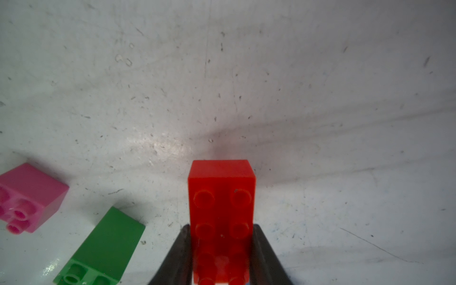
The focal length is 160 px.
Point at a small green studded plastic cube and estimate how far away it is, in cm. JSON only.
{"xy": [97, 264], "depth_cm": 9.8}
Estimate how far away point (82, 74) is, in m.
0.09
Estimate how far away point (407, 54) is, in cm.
8.3
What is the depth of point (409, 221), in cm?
12.8
